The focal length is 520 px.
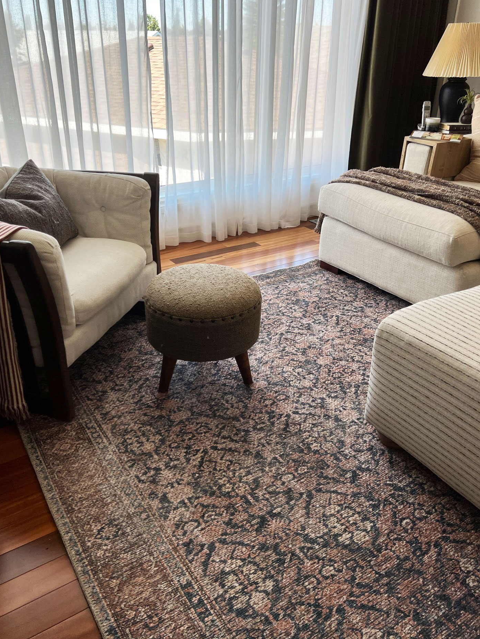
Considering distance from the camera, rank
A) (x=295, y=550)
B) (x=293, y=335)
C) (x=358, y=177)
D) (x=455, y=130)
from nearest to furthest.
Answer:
(x=295, y=550), (x=293, y=335), (x=358, y=177), (x=455, y=130)

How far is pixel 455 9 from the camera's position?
382cm

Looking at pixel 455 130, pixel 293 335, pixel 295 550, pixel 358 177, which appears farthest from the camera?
pixel 455 130

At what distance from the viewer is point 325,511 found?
1432 millimetres

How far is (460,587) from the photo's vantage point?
1.24 metres

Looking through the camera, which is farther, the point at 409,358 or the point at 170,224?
the point at 170,224

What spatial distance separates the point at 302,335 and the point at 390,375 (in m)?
0.78

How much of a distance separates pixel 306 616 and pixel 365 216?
1.88 m

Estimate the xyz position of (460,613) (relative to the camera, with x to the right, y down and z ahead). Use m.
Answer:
(0.50, 0.66, 1.18)

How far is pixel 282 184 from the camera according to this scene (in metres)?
3.60

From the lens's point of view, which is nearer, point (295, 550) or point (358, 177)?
point (295, 550)

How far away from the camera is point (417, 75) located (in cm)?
387

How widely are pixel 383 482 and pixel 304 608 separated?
481mm

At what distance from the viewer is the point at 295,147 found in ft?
11.6

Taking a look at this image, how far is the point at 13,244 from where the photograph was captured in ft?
4.63

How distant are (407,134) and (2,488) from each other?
12.3 ft

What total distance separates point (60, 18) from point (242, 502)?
237cm

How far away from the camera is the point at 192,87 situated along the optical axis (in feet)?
9.74

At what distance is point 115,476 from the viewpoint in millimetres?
1530

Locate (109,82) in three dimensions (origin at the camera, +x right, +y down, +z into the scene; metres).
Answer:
(-0.69, -1.26, 2.71)

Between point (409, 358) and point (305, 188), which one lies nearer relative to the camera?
point (409, 358)

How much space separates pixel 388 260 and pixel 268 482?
4.65 ft

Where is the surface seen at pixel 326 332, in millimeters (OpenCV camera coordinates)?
(389, 56, 2321)
